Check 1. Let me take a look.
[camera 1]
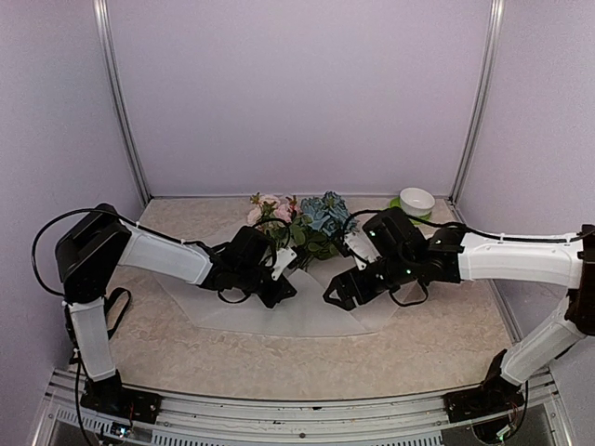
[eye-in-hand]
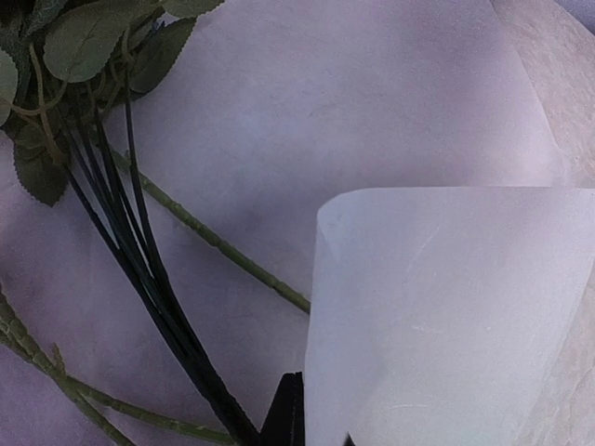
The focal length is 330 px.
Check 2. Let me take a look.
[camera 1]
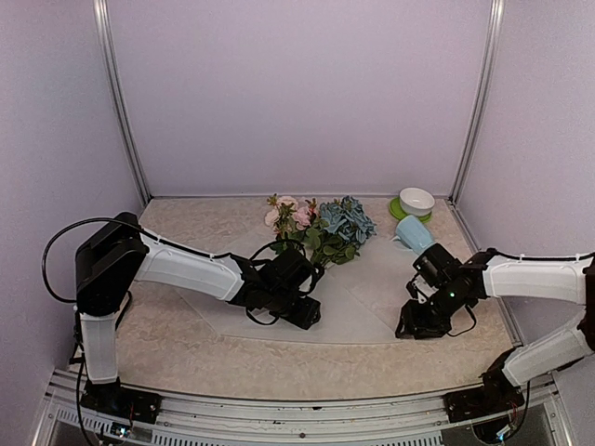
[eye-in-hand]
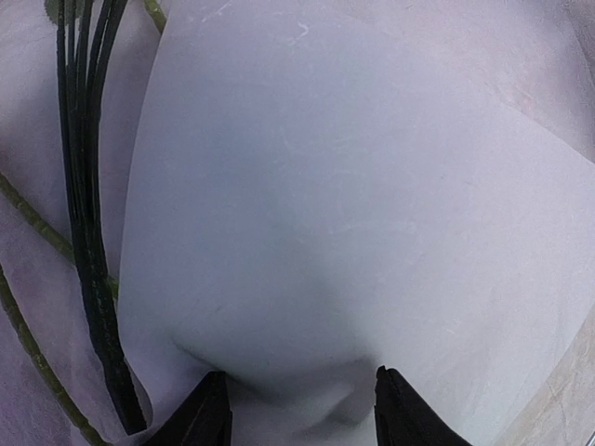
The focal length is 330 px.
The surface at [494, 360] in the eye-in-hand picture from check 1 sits 0.109 m from the camera.
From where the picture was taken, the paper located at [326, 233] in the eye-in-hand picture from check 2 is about 0.105 m away.
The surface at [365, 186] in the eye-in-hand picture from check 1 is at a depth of 0.148 m.
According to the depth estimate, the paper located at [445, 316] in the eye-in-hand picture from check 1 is 0.114 m from the camera.
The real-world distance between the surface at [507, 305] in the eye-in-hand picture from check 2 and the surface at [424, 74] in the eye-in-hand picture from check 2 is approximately 0.105 m.
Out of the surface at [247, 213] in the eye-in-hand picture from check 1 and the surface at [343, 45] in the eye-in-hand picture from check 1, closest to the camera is the surface at [247, 213] in the eye-in-hand picture from check 1.
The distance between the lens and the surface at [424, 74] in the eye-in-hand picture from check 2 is 0.123 m.
